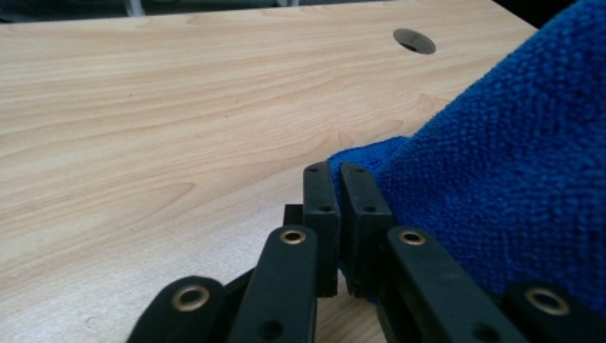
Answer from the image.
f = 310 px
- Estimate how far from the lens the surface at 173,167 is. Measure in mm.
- Its depth is about 175 millimetres.
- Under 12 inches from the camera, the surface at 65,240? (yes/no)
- yes
